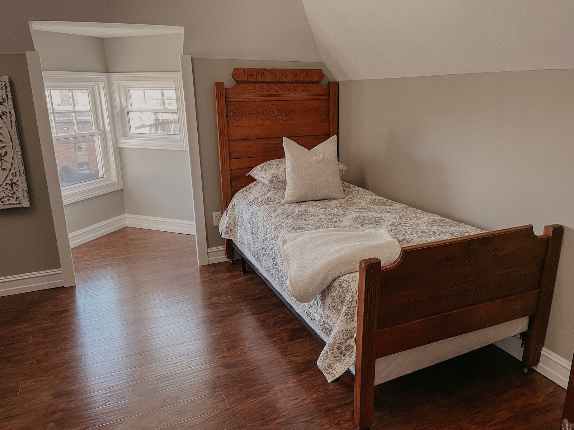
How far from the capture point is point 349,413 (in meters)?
1.96

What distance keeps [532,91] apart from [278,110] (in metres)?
2.02

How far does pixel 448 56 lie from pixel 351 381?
1.89 metres

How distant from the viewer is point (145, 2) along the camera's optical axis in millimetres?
2957

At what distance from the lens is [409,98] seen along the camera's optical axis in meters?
2.97

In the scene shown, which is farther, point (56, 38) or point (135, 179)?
point (135, 179)

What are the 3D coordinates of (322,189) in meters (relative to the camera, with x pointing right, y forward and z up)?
(0.26, 3.14, 0.19)

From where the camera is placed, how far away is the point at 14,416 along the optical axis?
2.00 metres

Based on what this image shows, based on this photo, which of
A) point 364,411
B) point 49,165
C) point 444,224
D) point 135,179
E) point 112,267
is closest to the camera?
point 364,411

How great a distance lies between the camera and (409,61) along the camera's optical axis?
2.81 m

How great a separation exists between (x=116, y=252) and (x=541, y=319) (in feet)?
11.6

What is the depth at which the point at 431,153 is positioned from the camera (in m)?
2.84

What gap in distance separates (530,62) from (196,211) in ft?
8.51

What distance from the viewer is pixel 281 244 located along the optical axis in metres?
2.36

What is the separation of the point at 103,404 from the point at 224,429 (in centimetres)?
63

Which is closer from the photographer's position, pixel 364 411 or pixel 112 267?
pixel 364 411

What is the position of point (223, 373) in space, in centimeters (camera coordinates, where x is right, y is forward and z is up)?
(-34, 227, -84)

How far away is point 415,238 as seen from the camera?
2266 millimetres

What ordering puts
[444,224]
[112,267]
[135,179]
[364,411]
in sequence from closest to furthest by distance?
[364,411]
[444,224]
[112,267]
[135,179]

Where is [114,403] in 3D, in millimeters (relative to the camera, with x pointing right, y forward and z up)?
(-833, 2072, -915)

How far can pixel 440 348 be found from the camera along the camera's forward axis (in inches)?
76.7

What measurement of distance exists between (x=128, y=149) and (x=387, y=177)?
289 centimetres
